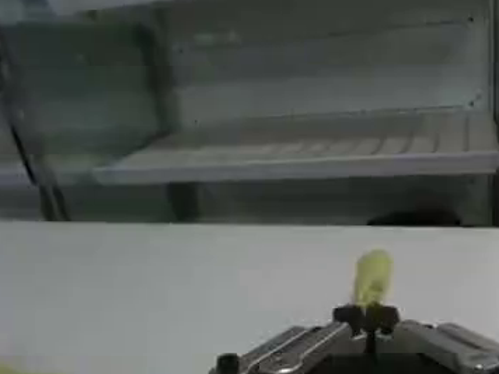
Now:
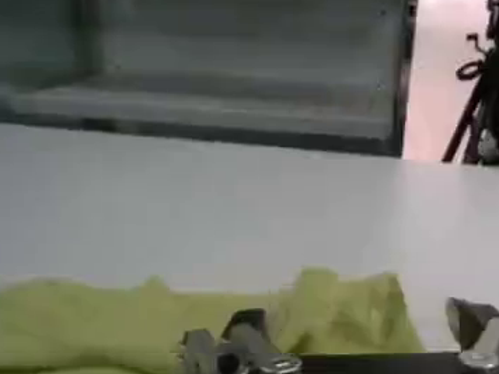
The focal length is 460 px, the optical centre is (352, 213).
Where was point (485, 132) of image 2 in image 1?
out of view
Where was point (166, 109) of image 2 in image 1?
[243, 165]
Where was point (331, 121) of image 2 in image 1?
[428, 158]
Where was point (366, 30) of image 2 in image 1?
[453, 43]
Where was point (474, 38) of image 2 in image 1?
out of view
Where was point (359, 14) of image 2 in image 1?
[444, 27]
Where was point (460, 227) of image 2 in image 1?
out of view
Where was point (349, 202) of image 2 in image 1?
out of view
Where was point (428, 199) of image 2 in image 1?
out of view
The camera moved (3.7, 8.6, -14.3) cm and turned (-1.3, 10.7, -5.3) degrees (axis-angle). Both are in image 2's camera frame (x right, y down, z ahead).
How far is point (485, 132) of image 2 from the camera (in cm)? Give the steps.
Same point in image 1: out of view, so can't triangulate
Depth ≈ 106.8 cm
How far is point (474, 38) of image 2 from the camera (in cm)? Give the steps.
Same point in image 1: out of view, so can't triangulate
Depth ≈ 109.5 cm
